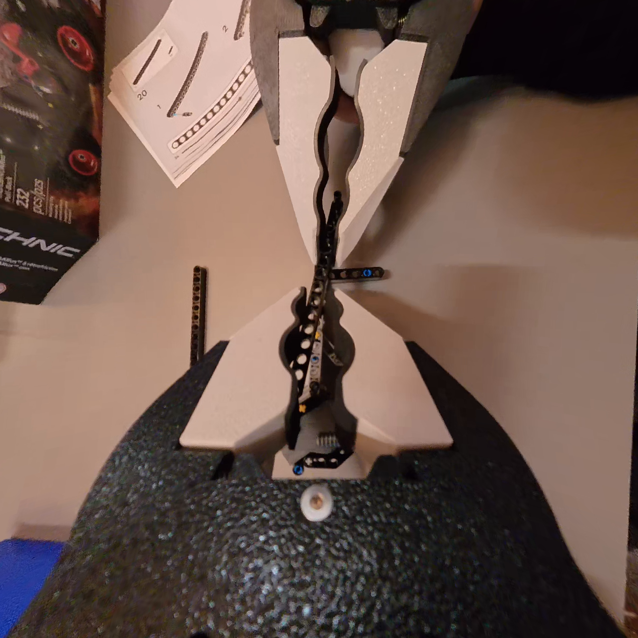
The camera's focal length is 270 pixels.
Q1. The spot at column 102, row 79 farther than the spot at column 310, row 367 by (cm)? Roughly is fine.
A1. 11 cm

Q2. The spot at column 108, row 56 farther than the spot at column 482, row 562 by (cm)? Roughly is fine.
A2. 22 cm

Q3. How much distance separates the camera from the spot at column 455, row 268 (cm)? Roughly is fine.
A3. 20 cm

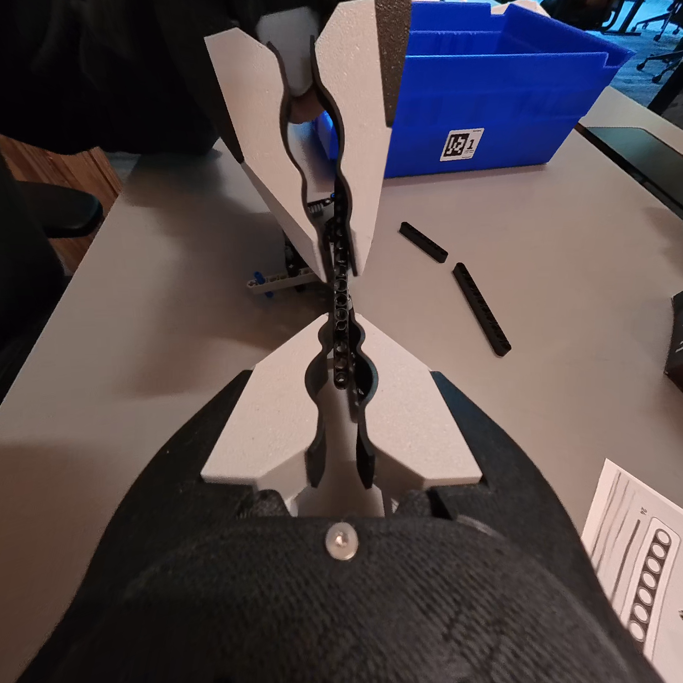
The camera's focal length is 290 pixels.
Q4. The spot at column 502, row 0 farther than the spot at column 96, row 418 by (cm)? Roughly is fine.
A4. 253 cm

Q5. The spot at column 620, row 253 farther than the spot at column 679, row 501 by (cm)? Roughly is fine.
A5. 11 cm

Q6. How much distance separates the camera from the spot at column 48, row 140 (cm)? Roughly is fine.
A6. 27 cm

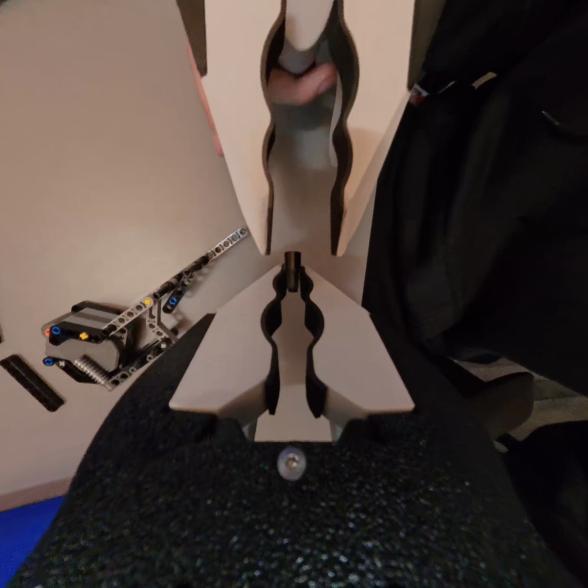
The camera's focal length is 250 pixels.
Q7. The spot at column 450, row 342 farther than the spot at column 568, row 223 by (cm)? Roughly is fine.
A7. 12 cm

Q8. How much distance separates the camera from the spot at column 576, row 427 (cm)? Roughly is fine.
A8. 23 cm

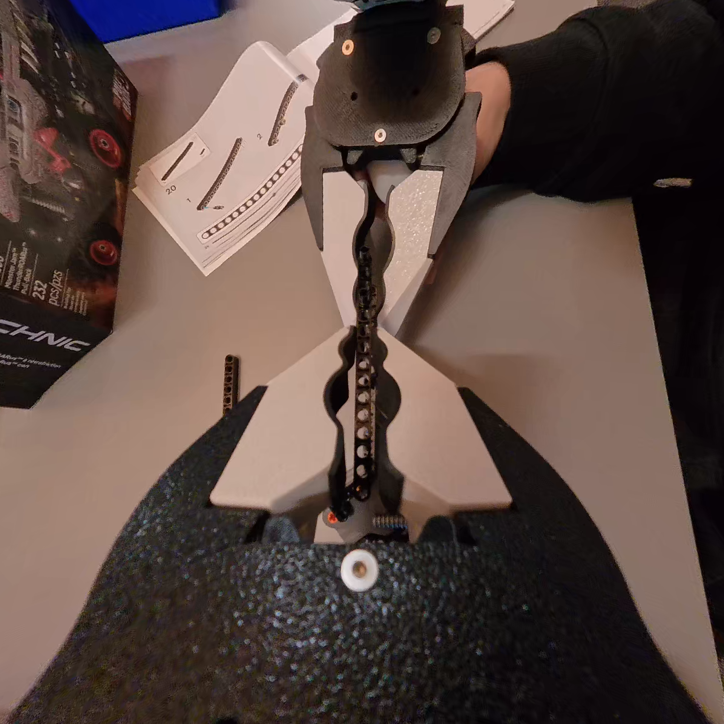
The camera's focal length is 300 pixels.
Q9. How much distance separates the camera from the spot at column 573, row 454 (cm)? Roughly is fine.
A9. 21 cm

